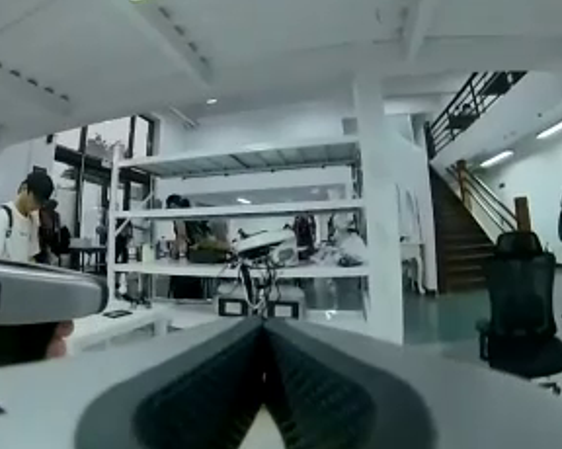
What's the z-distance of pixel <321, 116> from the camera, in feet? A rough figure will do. around 23 feet
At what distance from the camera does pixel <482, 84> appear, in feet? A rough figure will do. around 14 feet
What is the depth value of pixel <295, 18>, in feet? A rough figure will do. around 6 feet
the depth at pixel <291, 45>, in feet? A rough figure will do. around 7 feet
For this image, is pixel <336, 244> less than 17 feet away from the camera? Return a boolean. true
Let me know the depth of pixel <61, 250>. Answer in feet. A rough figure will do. around 14 feet
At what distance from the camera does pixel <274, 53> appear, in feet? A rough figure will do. around 8 feet
